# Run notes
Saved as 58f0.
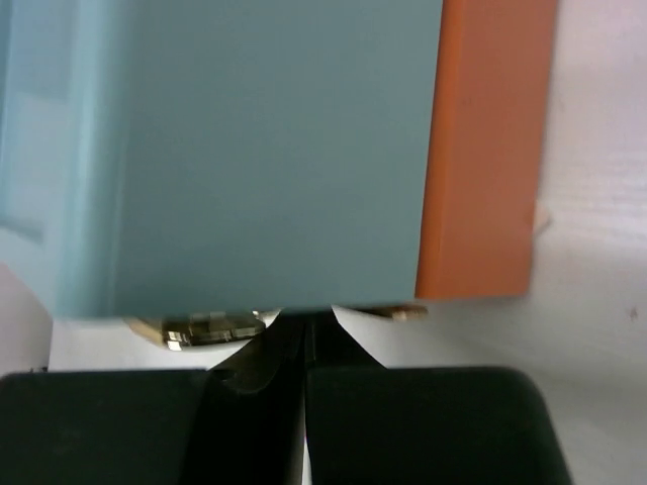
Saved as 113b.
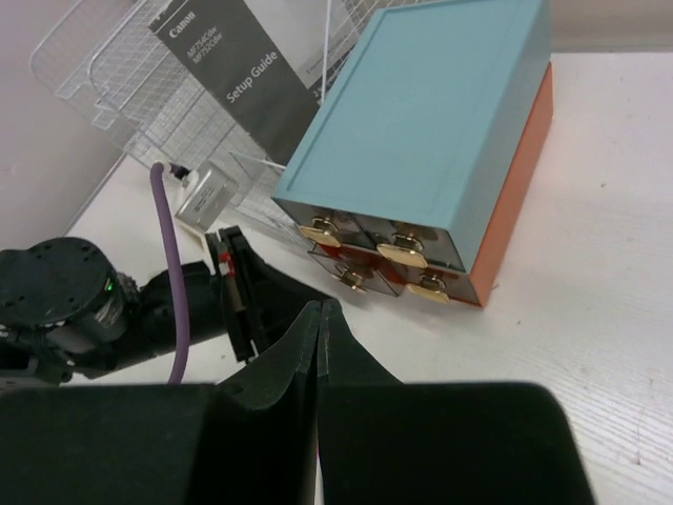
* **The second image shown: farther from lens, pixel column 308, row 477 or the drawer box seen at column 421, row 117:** drawer box seen at column 421, row 117
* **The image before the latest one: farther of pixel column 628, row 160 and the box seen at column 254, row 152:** pixel column 628, row 160
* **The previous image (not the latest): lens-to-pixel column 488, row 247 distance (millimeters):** 116
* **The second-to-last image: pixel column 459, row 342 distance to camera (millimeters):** 166
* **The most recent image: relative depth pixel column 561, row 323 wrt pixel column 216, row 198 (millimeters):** 59
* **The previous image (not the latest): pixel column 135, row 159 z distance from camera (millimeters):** 46
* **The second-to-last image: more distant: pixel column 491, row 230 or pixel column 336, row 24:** pixel column 491, row 230
